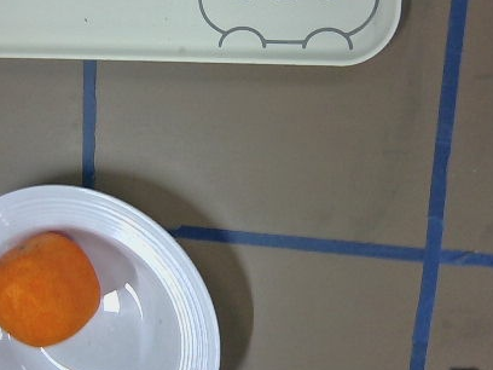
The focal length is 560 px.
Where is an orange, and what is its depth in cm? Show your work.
Location: (42, 287)
Endpoints: (14, 248), (72, 335)
Size in the image = √((72 - 14)² + (335 - 248)²) = 105 px
True size ≈ 7.0 cm
Distance from the camera = focal length · true size / size in the image = 560 · 7.0 / 105 = 37.3 cm
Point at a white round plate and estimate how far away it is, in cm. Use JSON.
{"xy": [150, 339], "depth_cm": 42.1}
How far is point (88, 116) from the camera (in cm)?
40.3
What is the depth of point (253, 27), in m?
0.369
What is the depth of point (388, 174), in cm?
37.3
